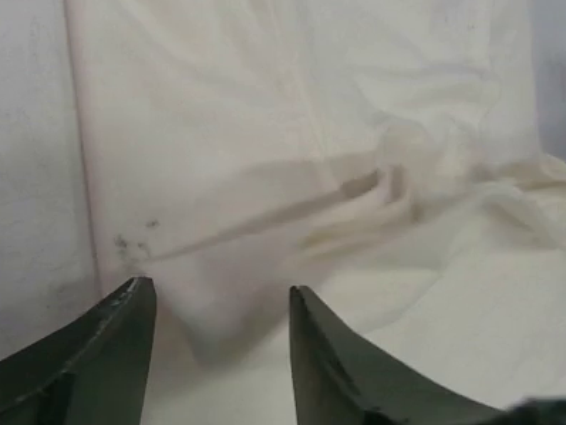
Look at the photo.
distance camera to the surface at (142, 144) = 191 millimeters
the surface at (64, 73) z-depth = 177 millimeters
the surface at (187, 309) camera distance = 186 millimeters
